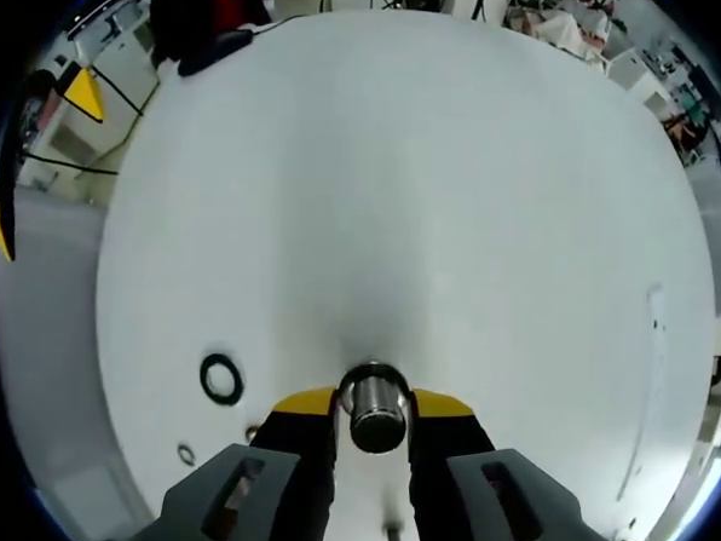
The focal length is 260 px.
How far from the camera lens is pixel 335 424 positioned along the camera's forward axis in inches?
3.22

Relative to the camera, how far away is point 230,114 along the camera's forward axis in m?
0.180

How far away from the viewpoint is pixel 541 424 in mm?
123

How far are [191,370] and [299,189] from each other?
144mm

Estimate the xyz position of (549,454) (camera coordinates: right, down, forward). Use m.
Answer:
(0.145, 0.139, 0.116)

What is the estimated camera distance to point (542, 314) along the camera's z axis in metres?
0.140

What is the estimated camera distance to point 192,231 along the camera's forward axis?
157 millimetres

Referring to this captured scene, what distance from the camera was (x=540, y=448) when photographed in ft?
0.389

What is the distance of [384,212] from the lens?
0.155 m

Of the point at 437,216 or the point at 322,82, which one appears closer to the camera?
the point at 437,216

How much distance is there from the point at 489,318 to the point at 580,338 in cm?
8.8

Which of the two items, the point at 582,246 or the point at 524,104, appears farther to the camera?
the point at 524,104

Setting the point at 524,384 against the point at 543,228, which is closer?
the point at 524,384

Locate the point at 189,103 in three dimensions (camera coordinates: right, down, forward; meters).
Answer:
(-0.188, -0.186, 0.190)

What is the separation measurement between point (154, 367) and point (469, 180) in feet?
0.883

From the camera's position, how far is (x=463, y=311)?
14.2 centimetres

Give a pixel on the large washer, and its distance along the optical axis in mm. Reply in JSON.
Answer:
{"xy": [223, 379], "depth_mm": 136}

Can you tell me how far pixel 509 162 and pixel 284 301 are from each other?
7.52 inches

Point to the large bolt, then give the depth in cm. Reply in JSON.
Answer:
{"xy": [375, 406], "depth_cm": 7.8}

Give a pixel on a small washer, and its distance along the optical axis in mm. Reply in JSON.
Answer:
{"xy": [186, 454], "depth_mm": 123}
